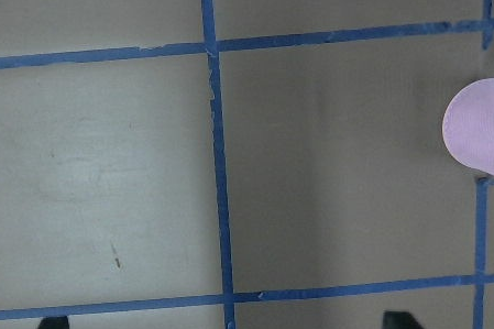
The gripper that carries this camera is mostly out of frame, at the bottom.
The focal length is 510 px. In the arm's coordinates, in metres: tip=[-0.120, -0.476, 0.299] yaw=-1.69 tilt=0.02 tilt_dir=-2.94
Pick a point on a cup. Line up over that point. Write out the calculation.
Cup: at (486, 123)
Spot straight below the gripper: (197, 158)
Offset right in the picture ≈ 0.222 m
Offset up in the picture ≈ 0.035 m
Picture right, in the arm's axes = (cos(yaw), sin(yaw)) = (cos(-1.69), sin(-1.69)) = (-0.119, -0.993)
Picture up, in the arm's axes = (-sin(yaw), cos(yaw)) = (0.993, -0.119)
Move = offset right * picture right + offset up * picture up = 0.222 * (-0.119, -0.993) + 0.035 * (0.993, -0.119) = (0.008, -0.225) m
Goal = tip + move = (-0.120, -0.476) + (0.008, -0.225) = (-0.112, -0.701) m
Length of the move = sqrt(0.008^2 + (-0.225)^2) = 0.225 m
Lined up to begin with (within 0.02 m)? 0.225 >= 0.02, so no
